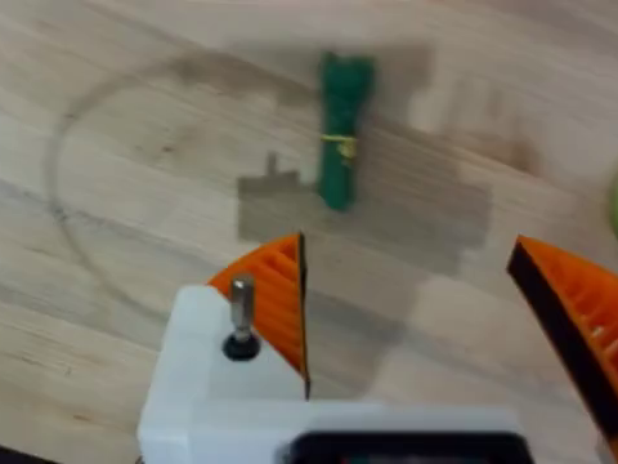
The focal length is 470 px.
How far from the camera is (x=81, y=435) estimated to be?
0.25 m

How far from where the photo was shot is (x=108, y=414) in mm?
258

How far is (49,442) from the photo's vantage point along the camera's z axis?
24.7cm

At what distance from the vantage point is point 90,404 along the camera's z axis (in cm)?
25.7

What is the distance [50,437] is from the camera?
246 millimetres
